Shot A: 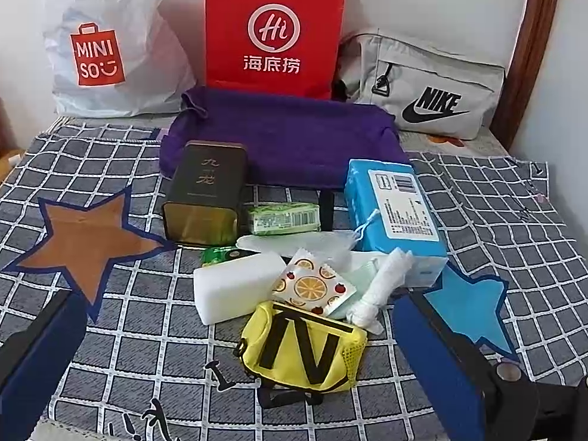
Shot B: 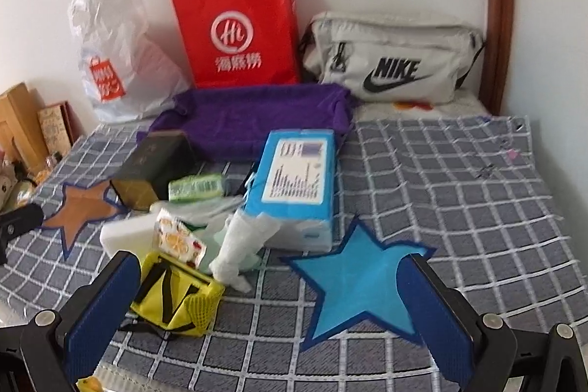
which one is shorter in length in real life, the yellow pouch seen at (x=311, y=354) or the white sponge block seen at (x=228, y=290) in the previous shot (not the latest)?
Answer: the white sponge block
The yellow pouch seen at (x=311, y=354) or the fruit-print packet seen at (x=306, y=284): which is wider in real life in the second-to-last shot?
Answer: the yellow pouch
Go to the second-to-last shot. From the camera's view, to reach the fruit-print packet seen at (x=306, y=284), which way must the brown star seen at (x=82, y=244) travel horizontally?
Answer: right
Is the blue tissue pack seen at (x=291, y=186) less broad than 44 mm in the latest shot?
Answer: no
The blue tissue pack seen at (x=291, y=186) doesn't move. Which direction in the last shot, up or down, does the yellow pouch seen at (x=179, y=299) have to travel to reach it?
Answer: up
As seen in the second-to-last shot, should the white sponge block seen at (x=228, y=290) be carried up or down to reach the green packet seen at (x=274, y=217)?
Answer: up
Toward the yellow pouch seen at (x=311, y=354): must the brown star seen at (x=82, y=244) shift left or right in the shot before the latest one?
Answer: right
